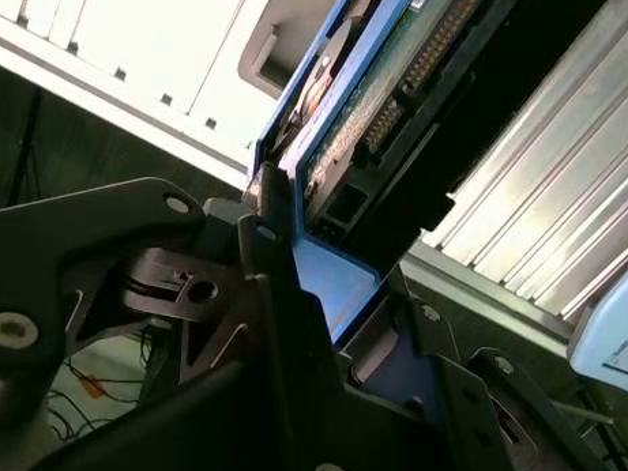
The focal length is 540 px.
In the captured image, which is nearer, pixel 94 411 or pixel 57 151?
pixel 57 151

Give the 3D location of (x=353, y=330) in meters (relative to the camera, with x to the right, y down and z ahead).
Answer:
(0.010, 0.025, 0.142)

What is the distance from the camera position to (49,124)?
124.4 cm

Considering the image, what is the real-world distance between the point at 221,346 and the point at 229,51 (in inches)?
14.27

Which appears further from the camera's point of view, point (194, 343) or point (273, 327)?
point (194, 343)

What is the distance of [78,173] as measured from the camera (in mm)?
1304

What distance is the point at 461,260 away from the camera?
52.2 centimetres

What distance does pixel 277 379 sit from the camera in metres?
0.079

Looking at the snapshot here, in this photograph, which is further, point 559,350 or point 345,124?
point 559,350

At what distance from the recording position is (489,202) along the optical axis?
1.613ft

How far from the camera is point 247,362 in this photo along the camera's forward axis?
3.42 inches

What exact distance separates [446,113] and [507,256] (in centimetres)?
42.9

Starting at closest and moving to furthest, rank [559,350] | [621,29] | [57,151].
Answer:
[621,29] → [559,350] → [57,151]

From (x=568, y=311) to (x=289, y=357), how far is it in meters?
0.544

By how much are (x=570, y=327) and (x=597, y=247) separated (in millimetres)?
95

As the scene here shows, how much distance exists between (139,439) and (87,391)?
1564 millimetres

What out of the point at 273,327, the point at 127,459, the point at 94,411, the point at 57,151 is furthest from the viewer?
the point at 94,411

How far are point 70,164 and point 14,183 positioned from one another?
146 mm

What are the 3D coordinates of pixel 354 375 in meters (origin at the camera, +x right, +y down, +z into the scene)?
(0.010, 0.034, 0.130)

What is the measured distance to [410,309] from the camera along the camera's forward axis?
0.426 feet

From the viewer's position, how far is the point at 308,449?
70 mm

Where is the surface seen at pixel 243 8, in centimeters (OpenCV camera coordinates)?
(-5.3, -16.8, 40.6)

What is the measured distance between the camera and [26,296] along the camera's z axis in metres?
0.073
